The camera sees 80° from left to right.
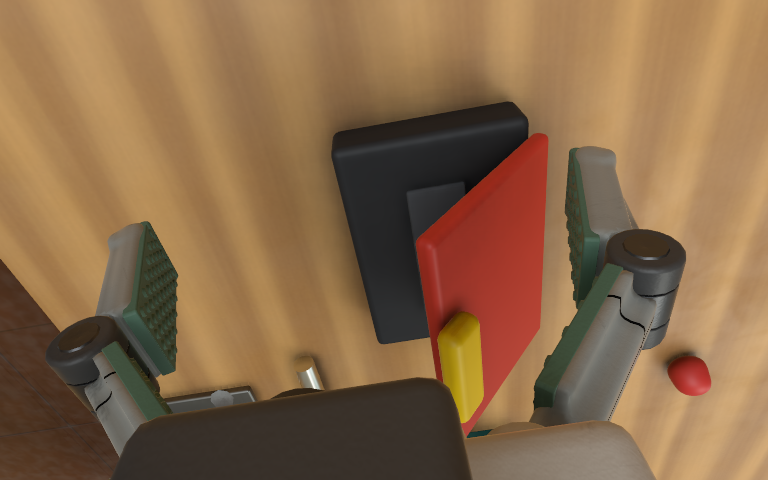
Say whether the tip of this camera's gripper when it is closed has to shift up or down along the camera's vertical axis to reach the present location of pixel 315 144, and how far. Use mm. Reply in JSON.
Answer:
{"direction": "up", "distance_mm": 39}

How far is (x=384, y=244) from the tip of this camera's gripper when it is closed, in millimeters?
78

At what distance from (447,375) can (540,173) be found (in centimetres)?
9.5

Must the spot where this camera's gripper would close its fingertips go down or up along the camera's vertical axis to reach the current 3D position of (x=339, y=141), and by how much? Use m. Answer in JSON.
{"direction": "up", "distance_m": 0.037}

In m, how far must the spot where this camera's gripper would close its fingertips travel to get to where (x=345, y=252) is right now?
0.112

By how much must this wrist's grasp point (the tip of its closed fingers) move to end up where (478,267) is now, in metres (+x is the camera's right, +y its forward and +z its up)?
(0.044, 0.017, -0.019)

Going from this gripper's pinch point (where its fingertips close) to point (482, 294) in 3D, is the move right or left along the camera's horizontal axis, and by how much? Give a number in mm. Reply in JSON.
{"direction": "right", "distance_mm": 48}

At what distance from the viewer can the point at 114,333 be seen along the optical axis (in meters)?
0.109

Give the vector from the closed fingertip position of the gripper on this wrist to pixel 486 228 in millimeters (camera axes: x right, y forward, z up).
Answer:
(46, 14, -4)

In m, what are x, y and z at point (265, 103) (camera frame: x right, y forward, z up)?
(-0.056, 0.216, 0.064)

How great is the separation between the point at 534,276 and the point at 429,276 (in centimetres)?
9.7

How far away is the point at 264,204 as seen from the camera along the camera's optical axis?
247 mm

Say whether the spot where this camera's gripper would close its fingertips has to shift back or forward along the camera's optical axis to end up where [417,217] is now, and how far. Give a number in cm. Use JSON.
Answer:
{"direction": "forward", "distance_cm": 6.4}

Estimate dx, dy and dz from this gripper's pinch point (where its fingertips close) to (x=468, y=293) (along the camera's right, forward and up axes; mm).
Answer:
(40, 17, -29)

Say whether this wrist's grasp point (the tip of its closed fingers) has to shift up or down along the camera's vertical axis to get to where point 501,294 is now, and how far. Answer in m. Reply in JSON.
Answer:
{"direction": "down", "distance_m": 0.033}

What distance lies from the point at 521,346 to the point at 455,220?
0.119 meters

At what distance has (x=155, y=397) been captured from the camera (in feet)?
0.300

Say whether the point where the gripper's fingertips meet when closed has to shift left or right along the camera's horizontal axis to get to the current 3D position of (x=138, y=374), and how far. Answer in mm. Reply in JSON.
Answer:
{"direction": "left", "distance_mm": 44}

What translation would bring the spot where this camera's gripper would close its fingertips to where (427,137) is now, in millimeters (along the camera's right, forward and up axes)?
(27, 46, 37)

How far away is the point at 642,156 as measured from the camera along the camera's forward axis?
0.243 meters
